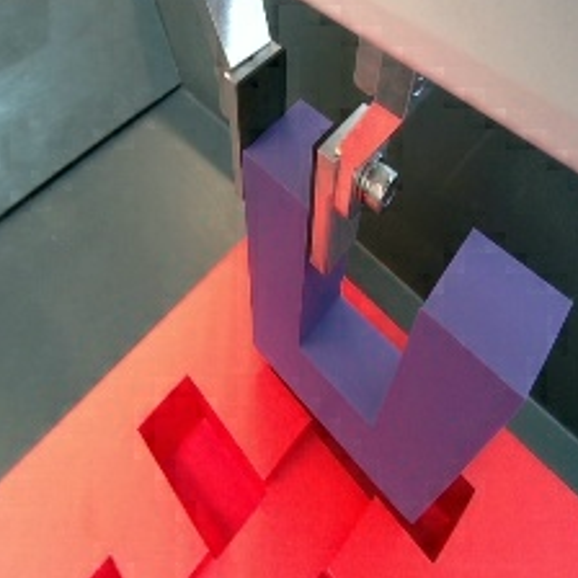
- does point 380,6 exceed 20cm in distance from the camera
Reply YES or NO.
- NO.
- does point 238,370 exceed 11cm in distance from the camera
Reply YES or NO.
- YES.
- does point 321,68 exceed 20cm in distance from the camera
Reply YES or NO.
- YES.
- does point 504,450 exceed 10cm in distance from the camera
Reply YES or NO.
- YES.
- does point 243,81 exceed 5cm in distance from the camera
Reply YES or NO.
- YES.
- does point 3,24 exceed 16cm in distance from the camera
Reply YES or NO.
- YES.
